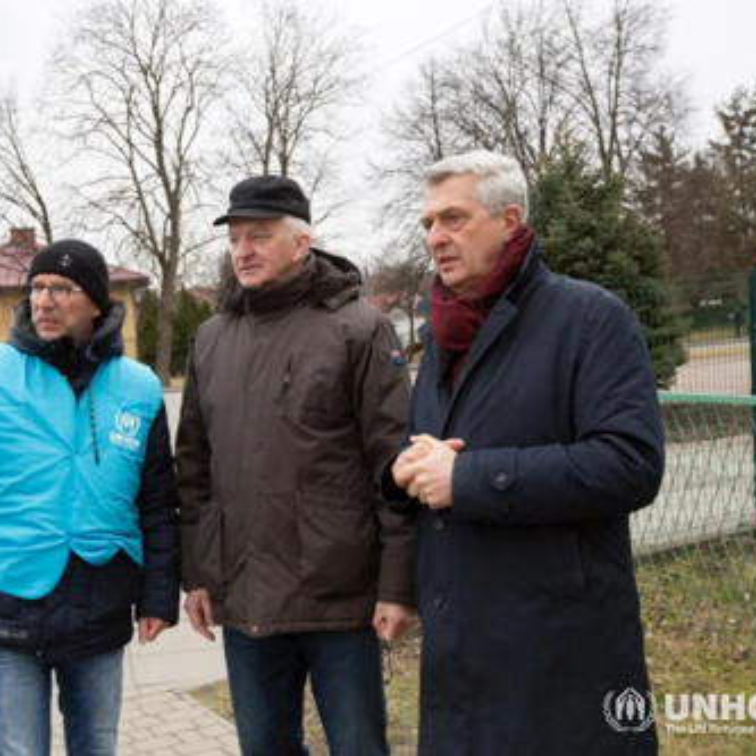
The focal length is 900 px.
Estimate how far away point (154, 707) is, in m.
4.342
